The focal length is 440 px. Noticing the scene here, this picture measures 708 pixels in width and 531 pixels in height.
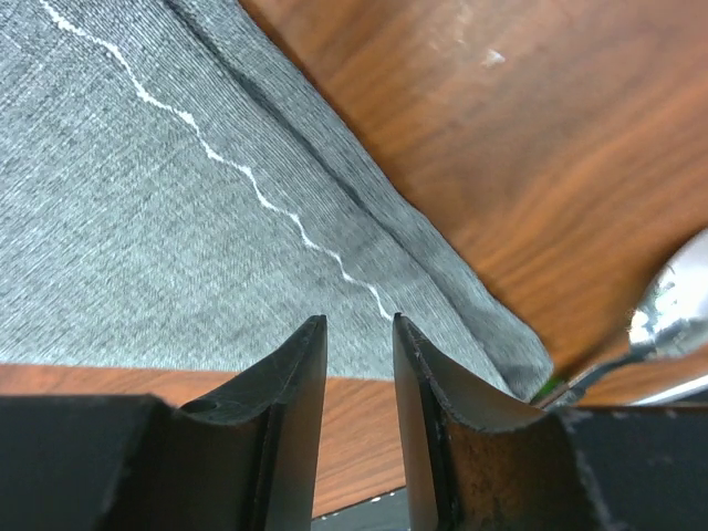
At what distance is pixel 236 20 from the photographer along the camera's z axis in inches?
3.98

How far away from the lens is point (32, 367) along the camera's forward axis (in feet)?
0.658

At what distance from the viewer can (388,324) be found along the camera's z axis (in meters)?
0.171

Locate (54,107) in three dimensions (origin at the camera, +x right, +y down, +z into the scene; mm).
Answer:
(-83, -44, 115)

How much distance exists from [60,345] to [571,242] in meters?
0.203

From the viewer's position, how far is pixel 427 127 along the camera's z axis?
12.5 centimetres

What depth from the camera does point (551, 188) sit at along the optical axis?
14.0 cm

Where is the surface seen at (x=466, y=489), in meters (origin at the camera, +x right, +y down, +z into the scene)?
(0.014, 0.029, 0.057)

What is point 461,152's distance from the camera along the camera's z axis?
5.13 inches

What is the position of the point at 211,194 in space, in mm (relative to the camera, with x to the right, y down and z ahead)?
(-47, -24, 135)

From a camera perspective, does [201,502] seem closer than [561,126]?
Yes

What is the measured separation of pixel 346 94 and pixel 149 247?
0.280ft

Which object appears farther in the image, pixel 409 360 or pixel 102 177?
pixel 102 177

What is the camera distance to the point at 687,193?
5.61 inches

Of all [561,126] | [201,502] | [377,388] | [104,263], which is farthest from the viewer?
[377,388]

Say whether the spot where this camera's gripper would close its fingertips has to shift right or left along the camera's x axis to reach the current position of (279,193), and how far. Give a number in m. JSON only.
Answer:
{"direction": "left", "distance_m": 0.024}

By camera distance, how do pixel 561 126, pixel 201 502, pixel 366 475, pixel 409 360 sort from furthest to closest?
pixel 366 475
pixel 561 126
pixel 409 360
pixel 201 502

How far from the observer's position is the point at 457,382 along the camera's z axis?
3.51 inches

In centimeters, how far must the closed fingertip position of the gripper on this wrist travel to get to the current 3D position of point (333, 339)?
3.0

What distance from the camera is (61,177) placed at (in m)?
0.130

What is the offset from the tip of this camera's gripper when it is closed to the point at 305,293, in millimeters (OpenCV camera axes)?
(-20, -10, 14)

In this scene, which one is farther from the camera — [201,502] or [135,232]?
[135,232]

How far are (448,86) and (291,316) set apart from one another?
3.94 inches

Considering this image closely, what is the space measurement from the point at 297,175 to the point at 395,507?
0.969 feet

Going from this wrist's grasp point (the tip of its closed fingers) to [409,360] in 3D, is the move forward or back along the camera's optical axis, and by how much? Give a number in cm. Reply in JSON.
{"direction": "back", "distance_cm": 4.4}

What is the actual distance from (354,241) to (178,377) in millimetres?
123

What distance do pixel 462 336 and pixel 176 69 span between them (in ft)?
0.437
